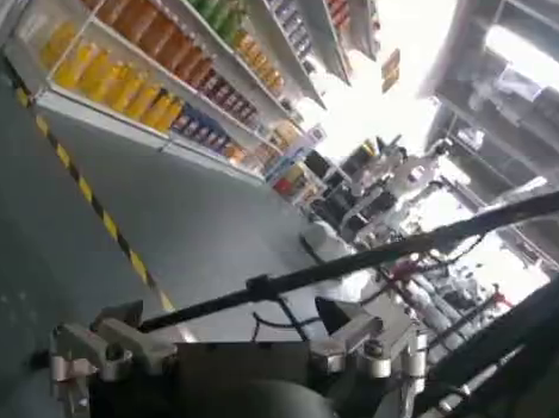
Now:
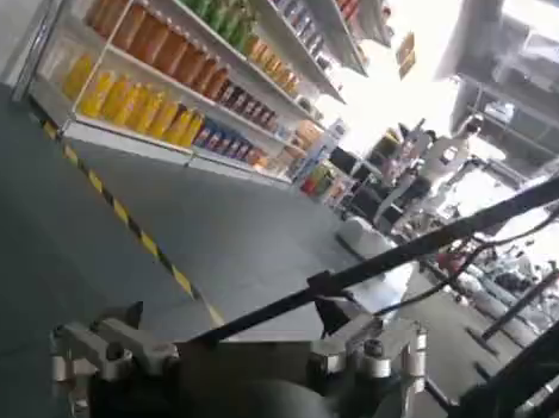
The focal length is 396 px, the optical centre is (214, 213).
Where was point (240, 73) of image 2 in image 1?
[225, 64]
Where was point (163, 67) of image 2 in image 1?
[148, 47]
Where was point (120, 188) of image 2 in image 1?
[89, 165]
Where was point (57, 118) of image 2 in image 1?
[31, 84]
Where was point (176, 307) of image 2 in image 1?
[129, 292]
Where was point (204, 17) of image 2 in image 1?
[194, 3]
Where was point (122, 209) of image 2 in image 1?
[87, 186]
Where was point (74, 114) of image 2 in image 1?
[49, 83]
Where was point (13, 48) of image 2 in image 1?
out of view
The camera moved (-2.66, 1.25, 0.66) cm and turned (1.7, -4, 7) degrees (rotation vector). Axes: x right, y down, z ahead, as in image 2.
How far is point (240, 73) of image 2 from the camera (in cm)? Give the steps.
In image 1: (225, 64)
Lens distortion: small
With the camera's turn undone = (225, 64) rotated by (-1.7, 4, -7) degrees = (235, 75)
Shift in x = 235 - 240 = -5 px, too small to triangulate
Depth ~ 247.5 cm
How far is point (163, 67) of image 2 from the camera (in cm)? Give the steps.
In image 1: (148, 47)
Lens distortion: small
With the camera's turn undone = (148, 47) rotated by (-1.7, 4, -7) degrees = (158, 70)
Shift in x = 158 - 163 = -5 px, too small to triangulate
Depth ~ 184.5 cm
